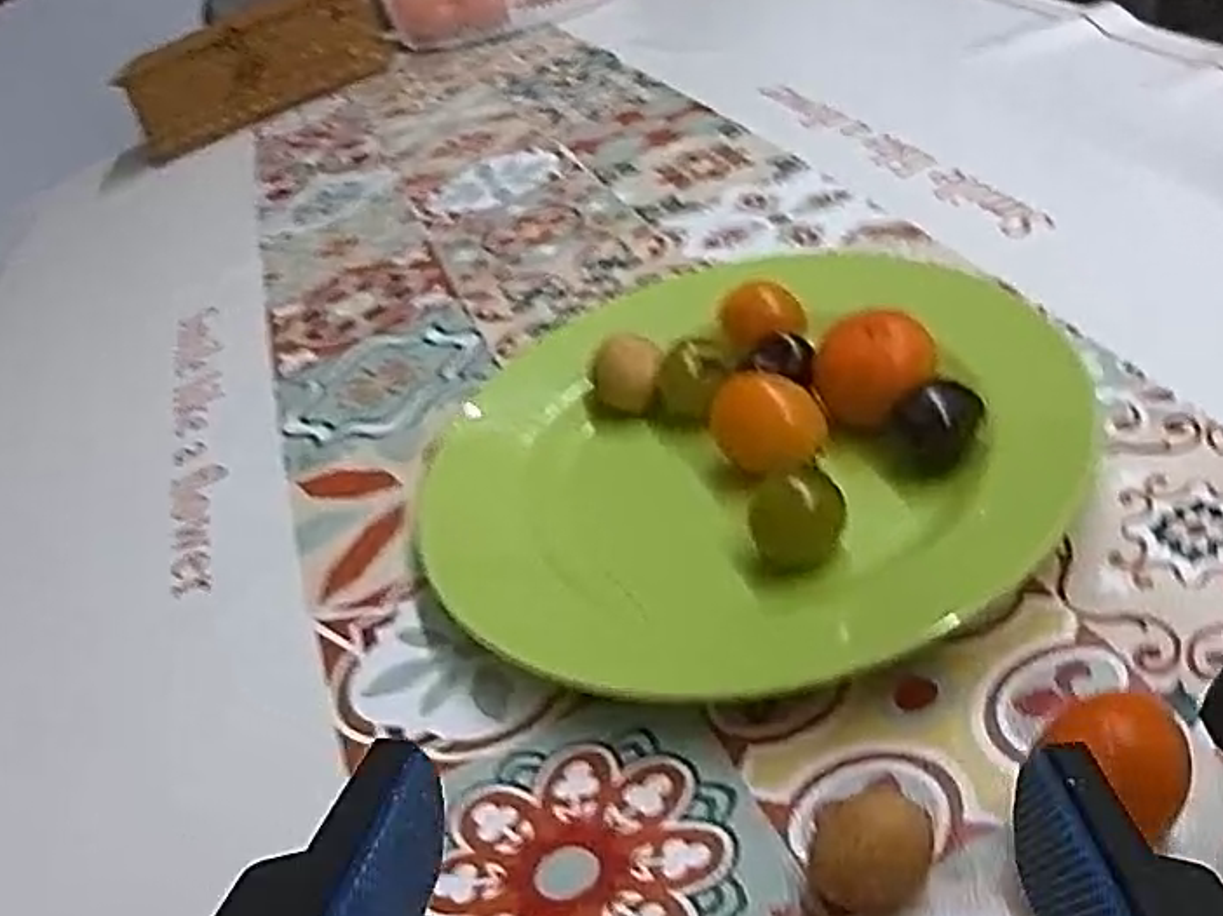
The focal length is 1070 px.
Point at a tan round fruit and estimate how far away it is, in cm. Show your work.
Pixel: (871, 843)
Endpoints: (810, 882), (931, 824)
Apparent size = sqrt((931 - 810)^2 + (882 - 824)^2) = 134 px
Actual size ≈ 2.9 cm
Depth = focal length * actual size / apparent size = 1070 * 2.9 / 134 = 23.2 cm
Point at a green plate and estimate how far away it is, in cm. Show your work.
Pixel: (589, 545)
Endpoints: (417, 521), (1099, 438)
Apparent size = sqrt((1099 - 417)^2 + (521 - 438)^2) = 687 px
Actual size ≈ 21.2 cm
Depth = focal length * actual size / apparent size = 1070 * 21.2 / 687 = 33.0 cm
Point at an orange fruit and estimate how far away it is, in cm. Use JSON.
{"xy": [1133, 734], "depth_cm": 20.7}
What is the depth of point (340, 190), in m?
0.676
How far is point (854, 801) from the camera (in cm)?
22.4
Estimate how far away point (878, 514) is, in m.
0.319
